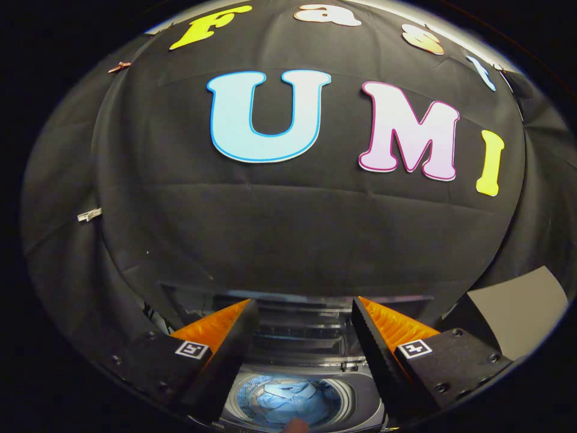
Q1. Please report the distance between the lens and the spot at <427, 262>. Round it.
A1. 59 centimetres

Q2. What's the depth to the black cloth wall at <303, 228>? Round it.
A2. 57 centimetres

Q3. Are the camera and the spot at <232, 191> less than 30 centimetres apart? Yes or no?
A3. no

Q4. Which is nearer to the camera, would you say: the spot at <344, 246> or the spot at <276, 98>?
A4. the spot at <276, 98>

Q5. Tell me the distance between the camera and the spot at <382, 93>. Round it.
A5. 42 centimetres

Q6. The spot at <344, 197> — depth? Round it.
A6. 54 centimetres

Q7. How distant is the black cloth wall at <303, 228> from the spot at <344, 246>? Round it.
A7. 15 centimetres

